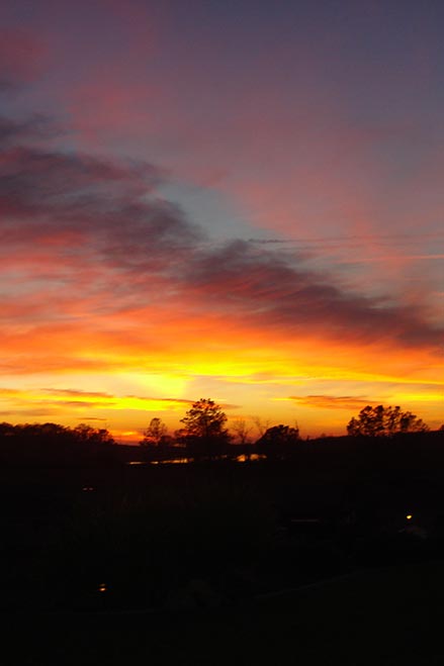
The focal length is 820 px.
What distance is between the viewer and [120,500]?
1469 centimetres

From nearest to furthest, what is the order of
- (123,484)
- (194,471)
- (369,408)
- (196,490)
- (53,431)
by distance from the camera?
1. (196,490)
2. (123,484)
3. (194,471)
4. (369,408)
5. (53,431)

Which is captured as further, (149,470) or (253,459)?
(253,459)

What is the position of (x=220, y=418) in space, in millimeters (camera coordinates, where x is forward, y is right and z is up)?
(53312, -66, -5584)

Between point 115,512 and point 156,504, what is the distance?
806 millimetres

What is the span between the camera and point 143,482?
78.7ft

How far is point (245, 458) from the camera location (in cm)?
4750

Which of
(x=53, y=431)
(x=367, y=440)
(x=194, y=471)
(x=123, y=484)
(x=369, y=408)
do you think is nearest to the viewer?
(x=123, y=484)

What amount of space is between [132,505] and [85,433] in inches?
2468

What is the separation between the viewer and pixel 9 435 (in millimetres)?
64750

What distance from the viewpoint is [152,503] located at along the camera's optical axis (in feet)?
46.4

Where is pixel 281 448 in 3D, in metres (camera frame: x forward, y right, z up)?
(48.03, 3.49, -6.75)

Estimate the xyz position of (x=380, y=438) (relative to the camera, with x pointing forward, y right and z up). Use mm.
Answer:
(45594, 8820, -5843)

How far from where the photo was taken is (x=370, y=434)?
173ft

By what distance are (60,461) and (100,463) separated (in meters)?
3.38

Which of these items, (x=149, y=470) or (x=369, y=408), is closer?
(x=149, y=470)

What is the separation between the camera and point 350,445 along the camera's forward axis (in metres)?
50.4

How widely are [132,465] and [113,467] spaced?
195 cm

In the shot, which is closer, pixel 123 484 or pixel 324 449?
pixel 123 484

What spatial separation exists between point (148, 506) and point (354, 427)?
42.9 metres

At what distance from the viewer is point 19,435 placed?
2584 inches

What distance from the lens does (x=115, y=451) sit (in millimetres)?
59531

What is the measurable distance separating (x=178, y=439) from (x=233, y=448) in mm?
8120
